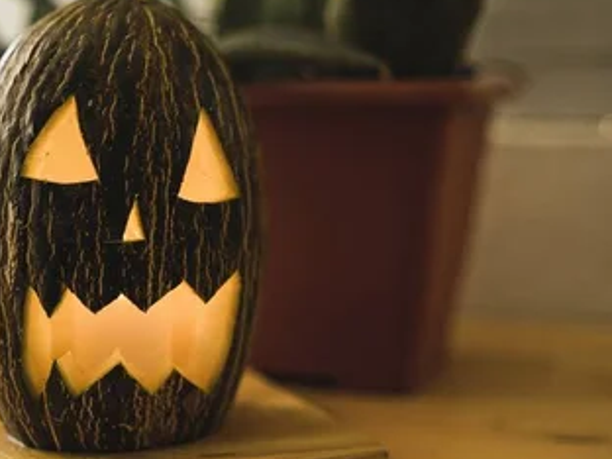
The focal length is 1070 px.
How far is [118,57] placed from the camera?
17.4 inches

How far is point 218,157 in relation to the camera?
0.46m

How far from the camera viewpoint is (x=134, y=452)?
46cm

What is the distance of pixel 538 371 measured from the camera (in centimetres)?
72

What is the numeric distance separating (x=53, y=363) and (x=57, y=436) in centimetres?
3

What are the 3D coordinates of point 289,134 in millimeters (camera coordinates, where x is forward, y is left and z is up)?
(634, 10, 57)

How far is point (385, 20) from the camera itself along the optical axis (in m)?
0.60

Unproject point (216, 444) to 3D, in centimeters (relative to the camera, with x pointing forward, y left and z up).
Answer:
(47, 4, -9)

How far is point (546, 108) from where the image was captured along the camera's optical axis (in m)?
0.89

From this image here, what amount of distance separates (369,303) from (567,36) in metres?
0.36

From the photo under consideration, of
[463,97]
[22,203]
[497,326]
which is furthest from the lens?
[497,326]

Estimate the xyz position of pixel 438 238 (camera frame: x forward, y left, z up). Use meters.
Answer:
(0.63, -0.08, -0.01)

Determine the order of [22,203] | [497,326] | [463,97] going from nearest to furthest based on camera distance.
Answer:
1. [22,203]
2. [463,97]
3. [497,326]

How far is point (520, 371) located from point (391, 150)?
0.64 ft

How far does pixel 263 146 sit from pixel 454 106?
114mm

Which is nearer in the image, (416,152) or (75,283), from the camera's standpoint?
(75,283)

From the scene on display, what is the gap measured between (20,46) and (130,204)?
0.09 meters

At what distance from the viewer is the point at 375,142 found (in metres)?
0.62

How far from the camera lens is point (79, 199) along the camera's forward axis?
0.43 m

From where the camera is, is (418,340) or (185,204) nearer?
(185,204)

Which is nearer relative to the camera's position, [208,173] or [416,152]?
[208,173]

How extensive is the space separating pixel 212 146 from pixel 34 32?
96mm

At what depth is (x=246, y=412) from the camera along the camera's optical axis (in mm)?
524
